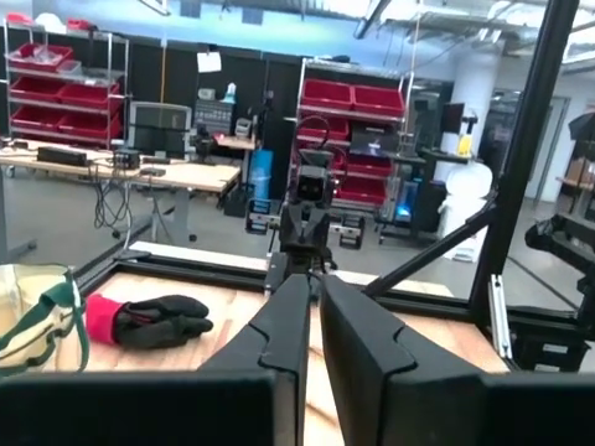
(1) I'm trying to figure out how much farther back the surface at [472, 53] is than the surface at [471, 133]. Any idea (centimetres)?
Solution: 70 cm behind.
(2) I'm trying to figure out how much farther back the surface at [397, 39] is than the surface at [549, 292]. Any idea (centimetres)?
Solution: 153 cm behind.
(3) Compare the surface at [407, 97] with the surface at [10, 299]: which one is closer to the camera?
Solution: The surface at [10, 299] is nearer the lens.
